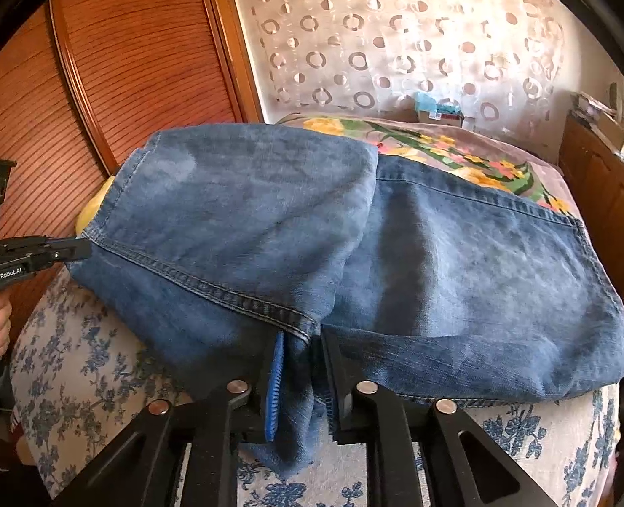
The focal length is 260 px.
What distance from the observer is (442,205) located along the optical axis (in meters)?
0.25

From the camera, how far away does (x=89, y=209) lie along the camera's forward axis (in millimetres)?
515

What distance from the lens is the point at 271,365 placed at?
9.0 cm

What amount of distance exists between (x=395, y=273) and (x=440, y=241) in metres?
0.06

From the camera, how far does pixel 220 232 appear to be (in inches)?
8.04

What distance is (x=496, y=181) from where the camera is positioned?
0.83 m

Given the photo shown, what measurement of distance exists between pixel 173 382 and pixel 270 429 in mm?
169

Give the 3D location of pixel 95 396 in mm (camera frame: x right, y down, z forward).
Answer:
(-213, 136, 175)

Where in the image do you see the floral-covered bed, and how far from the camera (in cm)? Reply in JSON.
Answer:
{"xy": [92, 364], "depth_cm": 20.2}

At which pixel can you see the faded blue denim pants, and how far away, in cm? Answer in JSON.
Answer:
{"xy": [450, 254], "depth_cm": 20.3}

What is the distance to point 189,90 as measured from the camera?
2.836ft

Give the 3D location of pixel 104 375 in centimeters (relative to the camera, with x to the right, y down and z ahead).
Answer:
(-20.9, 11.8, 19.3)

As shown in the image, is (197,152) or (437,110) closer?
(197,152)

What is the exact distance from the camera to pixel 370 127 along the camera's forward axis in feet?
3.75

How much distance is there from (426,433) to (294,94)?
230.3 centimetres

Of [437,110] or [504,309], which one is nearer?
[504,309]

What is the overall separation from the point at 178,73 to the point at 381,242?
1.05 m

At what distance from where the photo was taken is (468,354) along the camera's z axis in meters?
0.11

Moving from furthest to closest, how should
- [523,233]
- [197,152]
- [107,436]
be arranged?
1. [197,152]
2. [523,233]
3. [107,436]
